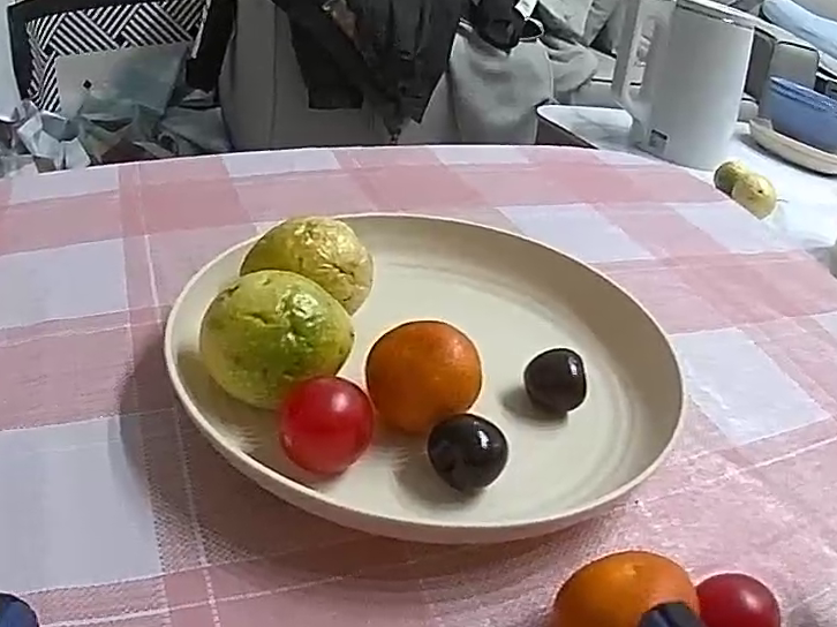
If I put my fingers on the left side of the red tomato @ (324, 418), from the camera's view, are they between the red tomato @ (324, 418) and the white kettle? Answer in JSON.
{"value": "no"}
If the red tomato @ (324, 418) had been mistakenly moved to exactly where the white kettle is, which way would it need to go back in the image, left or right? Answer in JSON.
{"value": "left"}
